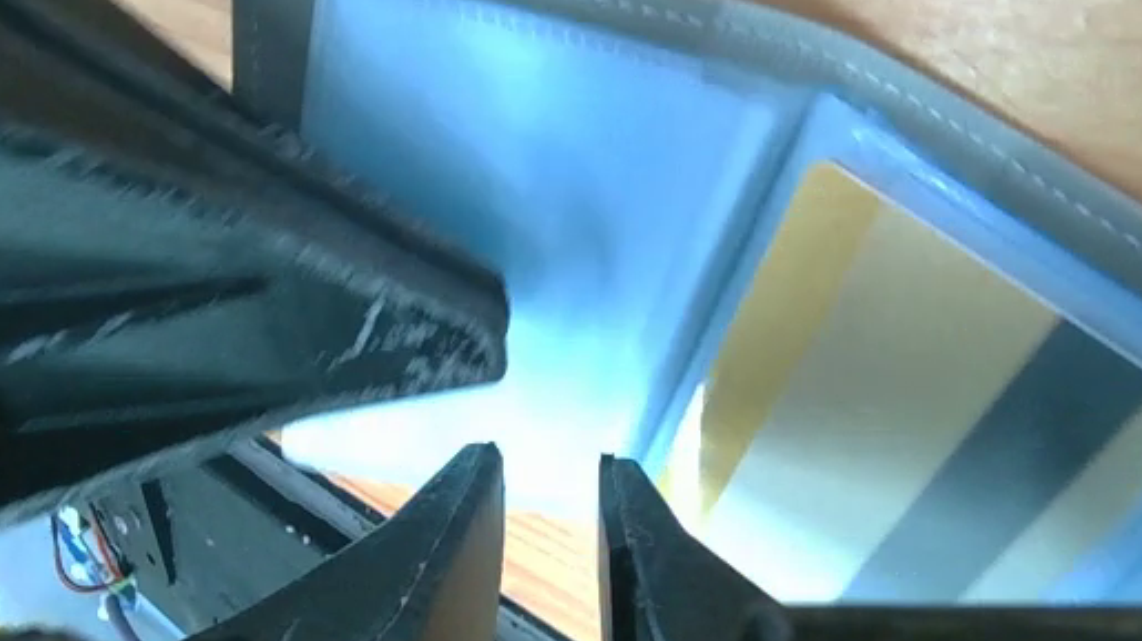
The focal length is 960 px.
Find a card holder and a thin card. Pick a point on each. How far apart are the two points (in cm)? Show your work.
Card holder: at (584, 109), depth ≈ 12.5 cm
Thin card: at (936, 438), depth ≈ 12.4 cm
Difference across the image ≈ 6.3 cm
Depth difference = 12.5 - 12.4 = 0.1 cm
Straight-line distance = sqrt(difference across the image^2 + depth difference^2) = sqrt(6.3^2 + 0.1^2) = 6.3 cm
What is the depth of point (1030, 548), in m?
0.12
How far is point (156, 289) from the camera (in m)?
0.11
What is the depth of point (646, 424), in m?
0.15
